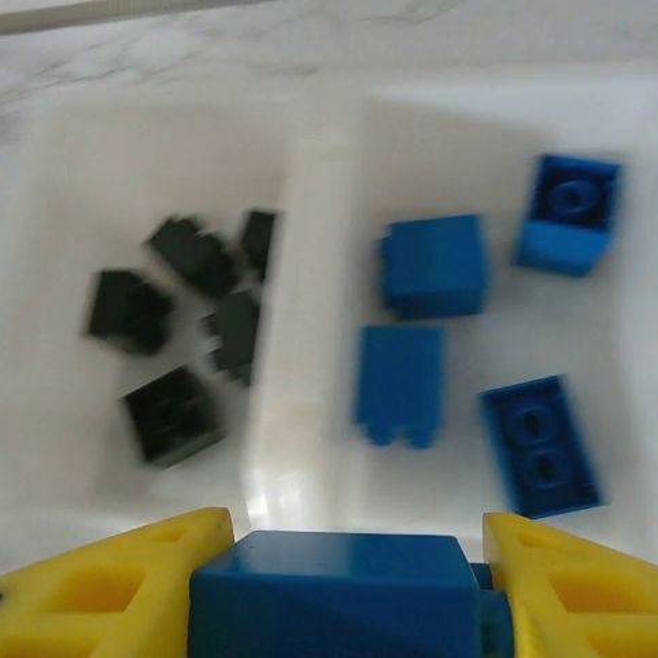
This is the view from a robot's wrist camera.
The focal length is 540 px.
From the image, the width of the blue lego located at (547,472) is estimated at 3.0 centimeters.
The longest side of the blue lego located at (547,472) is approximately 4.7 centimeters.
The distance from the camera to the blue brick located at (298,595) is 7.1 centimeters.
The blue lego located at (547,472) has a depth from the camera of 19.1 centimeters.
